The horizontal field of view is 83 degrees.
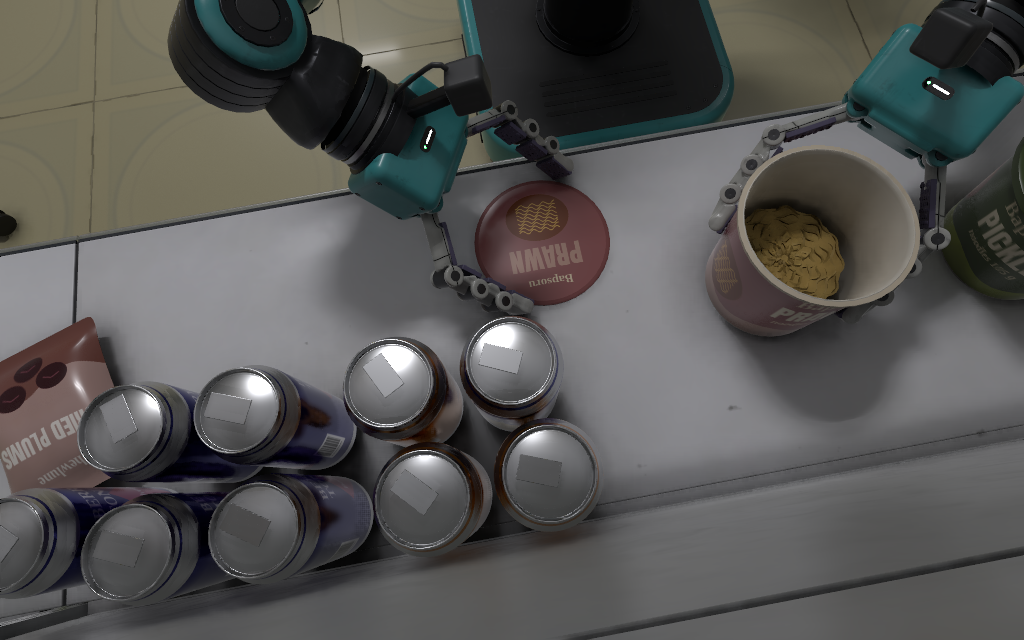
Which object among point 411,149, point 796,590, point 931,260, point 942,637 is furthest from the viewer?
point 931,260

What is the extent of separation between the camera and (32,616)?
15.52 inches

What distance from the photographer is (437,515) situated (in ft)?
1.046

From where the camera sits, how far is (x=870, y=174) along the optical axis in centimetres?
38.0

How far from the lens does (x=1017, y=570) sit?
4.44 inches

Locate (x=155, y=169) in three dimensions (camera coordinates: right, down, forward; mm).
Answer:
(-808, -341, 1305)

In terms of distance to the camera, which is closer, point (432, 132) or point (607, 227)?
point (432, 132)

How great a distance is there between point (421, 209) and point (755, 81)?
1.210m

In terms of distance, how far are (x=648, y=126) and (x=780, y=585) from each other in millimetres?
995

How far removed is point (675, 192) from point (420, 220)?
0.223 m

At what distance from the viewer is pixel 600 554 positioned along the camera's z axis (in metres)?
0.239

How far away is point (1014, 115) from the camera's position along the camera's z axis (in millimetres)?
510

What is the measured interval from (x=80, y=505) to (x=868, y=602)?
385mm

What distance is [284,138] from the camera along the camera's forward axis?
131.7 cm

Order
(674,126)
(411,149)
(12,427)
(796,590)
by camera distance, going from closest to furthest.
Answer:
(796,590) < (411,149) < (12,427) < (674,126)

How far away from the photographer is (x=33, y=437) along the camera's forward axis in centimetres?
42.1

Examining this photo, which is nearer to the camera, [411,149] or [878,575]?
[878,575]

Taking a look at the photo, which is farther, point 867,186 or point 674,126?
point 674,126

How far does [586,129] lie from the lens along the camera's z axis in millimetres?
1025

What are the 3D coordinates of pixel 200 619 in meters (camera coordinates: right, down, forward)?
(-0.147, 0.142, 0.273)

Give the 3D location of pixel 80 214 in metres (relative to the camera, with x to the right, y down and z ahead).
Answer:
(-0.959, -0.234, 1.280)

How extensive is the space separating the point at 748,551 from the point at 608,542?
0.101 m

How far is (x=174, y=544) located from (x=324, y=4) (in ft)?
4.794
